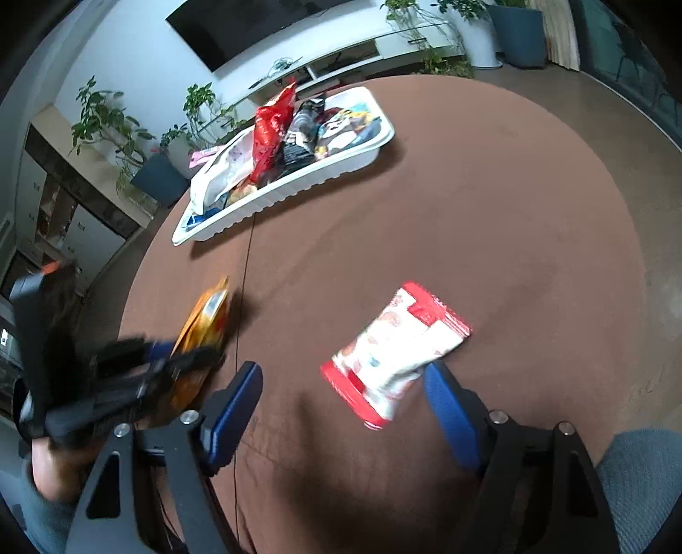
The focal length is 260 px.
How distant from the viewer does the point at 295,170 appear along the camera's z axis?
0.807 ft

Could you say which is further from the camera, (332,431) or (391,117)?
(391,117)

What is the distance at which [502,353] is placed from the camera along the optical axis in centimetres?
11.7

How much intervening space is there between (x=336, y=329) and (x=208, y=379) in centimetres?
12.3

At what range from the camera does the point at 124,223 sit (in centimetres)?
228.9

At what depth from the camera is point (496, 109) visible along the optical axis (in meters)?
0.215

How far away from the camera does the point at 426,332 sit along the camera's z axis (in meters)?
0.133

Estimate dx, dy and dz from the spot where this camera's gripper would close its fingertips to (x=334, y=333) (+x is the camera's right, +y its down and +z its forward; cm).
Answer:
(-0.5, -1.3, 3.7)

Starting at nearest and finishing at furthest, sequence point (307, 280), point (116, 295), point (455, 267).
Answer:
point (455, 267)
point (307, 280)
point (116, 295)

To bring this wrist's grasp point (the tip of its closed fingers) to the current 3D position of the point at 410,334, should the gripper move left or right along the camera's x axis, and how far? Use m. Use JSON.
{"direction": "right", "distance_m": 0.036}

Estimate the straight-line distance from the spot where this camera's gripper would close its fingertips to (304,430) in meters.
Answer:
0.052

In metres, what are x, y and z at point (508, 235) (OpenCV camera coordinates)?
(0.111, -0.041, 0.146)

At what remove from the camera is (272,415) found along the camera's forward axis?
0.156 meters

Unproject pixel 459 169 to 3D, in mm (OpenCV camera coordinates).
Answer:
(102, -109, 191)

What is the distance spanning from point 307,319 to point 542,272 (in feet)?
0.524

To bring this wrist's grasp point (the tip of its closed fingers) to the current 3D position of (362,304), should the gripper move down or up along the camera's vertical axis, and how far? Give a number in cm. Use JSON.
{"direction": "up", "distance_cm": 3.1}

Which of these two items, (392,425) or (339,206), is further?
(339,206)

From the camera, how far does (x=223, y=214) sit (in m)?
0.253

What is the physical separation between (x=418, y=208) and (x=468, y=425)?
0.531 ft

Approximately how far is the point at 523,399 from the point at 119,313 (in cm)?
267.1

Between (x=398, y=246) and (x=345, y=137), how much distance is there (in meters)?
0.139

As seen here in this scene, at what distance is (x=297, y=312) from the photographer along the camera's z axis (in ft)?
0.617

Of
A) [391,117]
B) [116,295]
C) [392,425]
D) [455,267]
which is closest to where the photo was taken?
[392,425]

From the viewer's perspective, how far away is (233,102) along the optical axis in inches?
58.69

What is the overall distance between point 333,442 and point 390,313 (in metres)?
0.081

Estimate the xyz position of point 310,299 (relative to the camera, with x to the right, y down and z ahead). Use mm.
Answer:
(-22, 3, 188)

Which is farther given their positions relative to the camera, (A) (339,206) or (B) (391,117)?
(B) (391,117)
